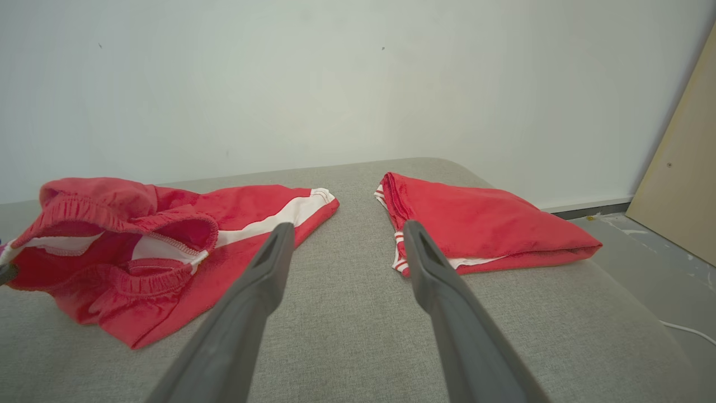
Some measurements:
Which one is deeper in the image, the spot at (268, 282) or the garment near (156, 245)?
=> The garment near (156, 245) is farther.
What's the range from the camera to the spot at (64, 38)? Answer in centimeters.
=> Depth: 48.6 cm.
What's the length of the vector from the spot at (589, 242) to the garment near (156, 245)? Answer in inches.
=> Around 16.5 in, point to point.
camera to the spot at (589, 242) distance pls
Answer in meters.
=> Approximately 0.282 m.
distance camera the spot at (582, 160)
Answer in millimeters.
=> Its depth is about 810 mm.
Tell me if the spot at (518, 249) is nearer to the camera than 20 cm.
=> no
